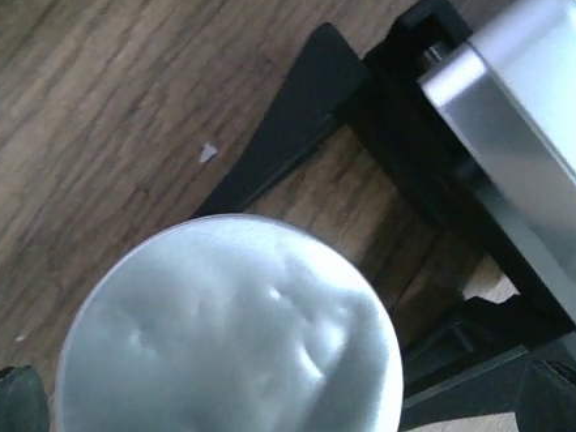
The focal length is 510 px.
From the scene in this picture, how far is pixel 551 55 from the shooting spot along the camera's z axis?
0.075m

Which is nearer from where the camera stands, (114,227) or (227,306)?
(227,306)

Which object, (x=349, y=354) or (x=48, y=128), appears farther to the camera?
(x=48, y=128)

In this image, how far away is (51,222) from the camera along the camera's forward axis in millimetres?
183

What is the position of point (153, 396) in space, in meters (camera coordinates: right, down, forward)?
(-0.031, 0.042, 0.118)

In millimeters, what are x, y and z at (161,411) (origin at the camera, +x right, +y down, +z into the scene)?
(-29, 45, 118)

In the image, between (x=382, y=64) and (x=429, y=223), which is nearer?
(x=382, y=64)

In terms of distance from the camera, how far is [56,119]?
18.8 centimetres

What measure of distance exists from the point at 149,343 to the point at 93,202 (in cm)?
8.4

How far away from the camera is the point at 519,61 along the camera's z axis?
79 mm

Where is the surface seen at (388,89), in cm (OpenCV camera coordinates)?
(3.1, -4.0, 16.0)

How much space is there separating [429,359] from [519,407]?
0.268 ft

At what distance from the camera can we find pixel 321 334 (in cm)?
12.6

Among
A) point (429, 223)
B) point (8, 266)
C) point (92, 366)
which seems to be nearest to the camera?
point (92, 366)

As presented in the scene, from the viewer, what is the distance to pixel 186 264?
4.89 inches

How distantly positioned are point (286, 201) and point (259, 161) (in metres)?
0.053

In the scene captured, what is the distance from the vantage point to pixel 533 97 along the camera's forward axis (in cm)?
7.7

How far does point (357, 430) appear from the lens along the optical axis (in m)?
0.124

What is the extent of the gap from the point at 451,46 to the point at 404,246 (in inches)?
3.39

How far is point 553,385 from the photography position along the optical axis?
8.4 cm

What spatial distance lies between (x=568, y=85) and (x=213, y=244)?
0.082 metres

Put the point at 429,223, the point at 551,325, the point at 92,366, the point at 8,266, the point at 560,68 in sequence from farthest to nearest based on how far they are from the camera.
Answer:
1. the point at 429,223
2. the point at 8,266
3. the point at 551,325
4. the point at 92,366
5. the point at 560,68

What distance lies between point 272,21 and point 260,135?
0.083m
